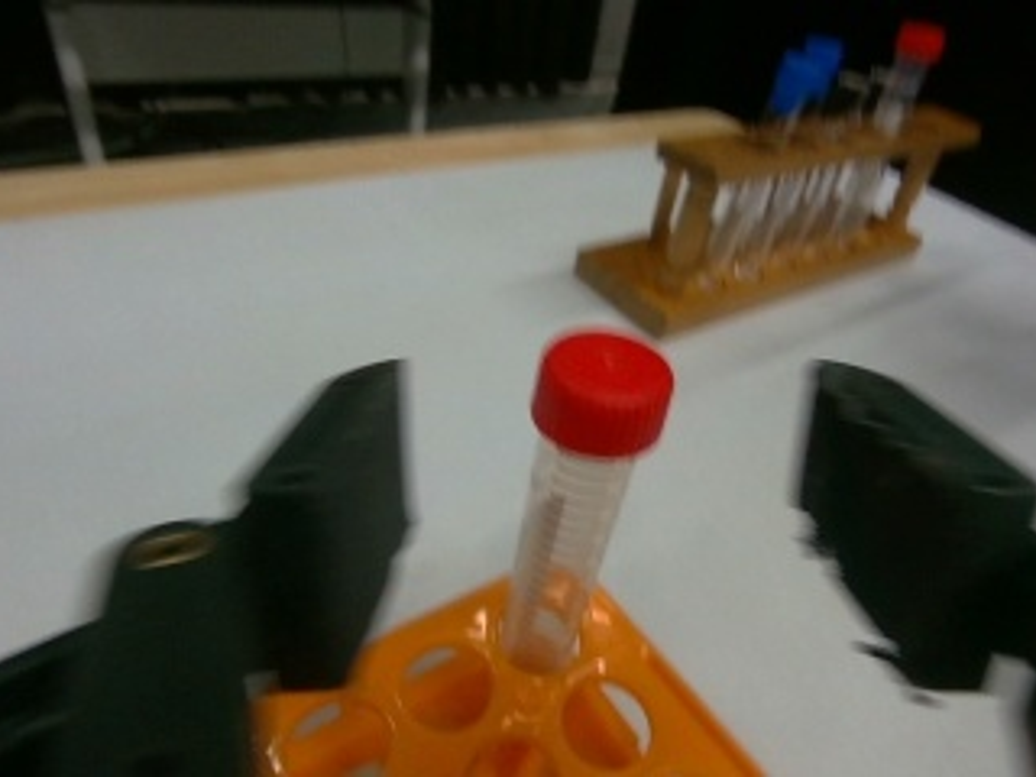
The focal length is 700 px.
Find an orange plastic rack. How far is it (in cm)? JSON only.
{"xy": [441, 713], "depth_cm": 13.8}
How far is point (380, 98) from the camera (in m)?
2.246
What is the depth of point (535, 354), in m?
0.307
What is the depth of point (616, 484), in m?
0.113
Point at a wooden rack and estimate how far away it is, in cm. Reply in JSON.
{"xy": [675, 286], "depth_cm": 33.0}
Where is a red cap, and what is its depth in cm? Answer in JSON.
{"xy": [603, 380], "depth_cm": 10.4}
